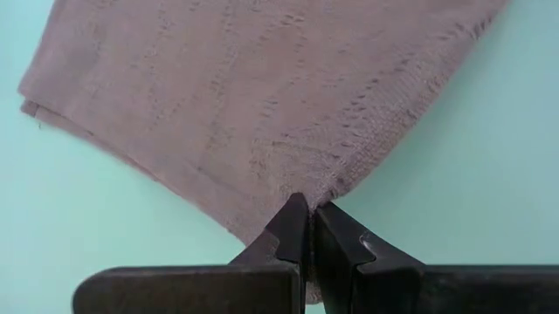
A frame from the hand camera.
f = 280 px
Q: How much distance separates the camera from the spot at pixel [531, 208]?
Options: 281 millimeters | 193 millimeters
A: 193 millimeters
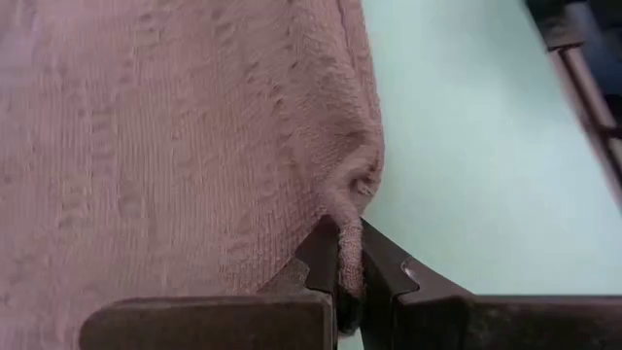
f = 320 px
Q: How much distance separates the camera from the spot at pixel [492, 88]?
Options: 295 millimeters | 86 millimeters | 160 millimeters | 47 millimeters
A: 160 millimeters
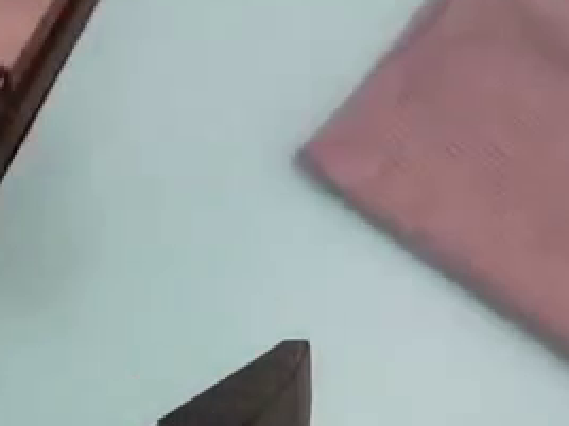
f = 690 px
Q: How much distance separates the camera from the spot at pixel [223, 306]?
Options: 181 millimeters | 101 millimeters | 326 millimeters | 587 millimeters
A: 326 millimeters
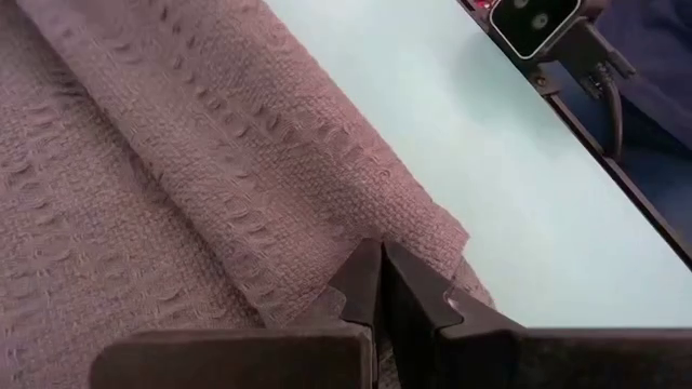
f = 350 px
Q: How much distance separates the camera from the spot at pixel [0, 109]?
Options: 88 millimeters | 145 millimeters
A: 145 millimeters
